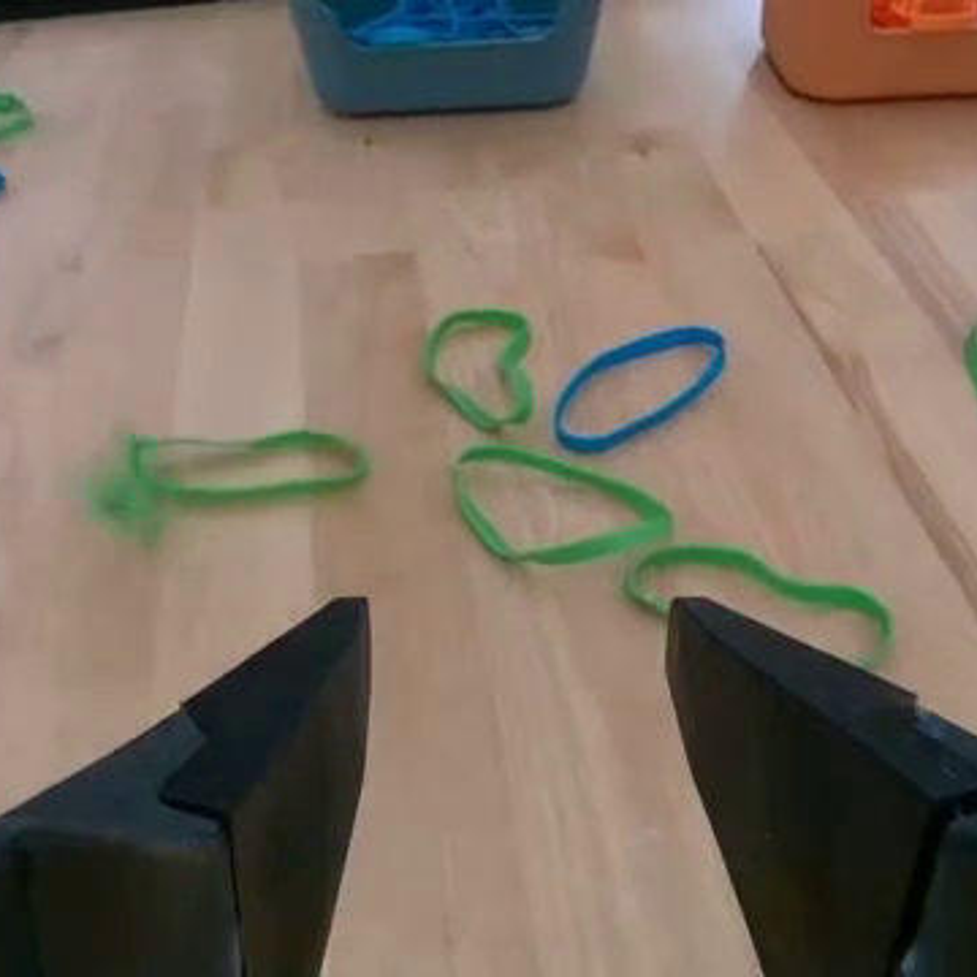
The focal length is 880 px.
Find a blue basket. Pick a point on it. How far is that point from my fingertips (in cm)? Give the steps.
Where the fingertips would meet: pixel (528, 651), depth ≈ 11.0 cm
Blue basket: pixel (508, 71), depth ≈ 41.8 cm
Forward = object depth - fingertip depth = 41.8 - 11.0 = 30.8 cm
Right of the fingertips ≈ 1.9 cm
Down from the fingertips ≈ -22.2 cm
Distance = √(forward² + right² + down²) = √(30.8² + 1.9² + (-22.2)²) = 38.0 cm
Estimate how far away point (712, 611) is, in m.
0.099
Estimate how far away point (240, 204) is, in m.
0.395
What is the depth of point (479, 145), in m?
0.419
